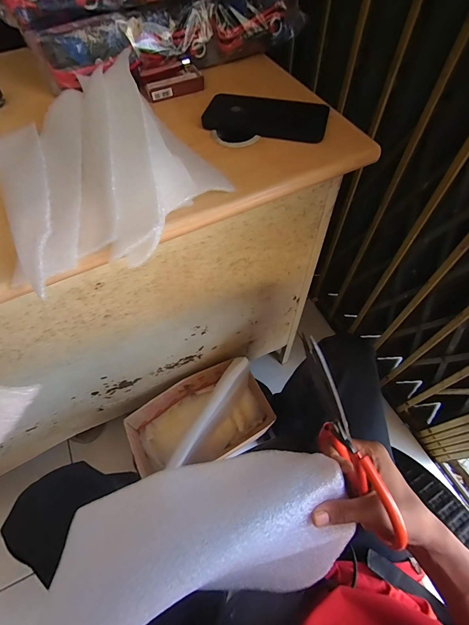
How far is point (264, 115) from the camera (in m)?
0.43
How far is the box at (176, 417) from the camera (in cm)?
78.8
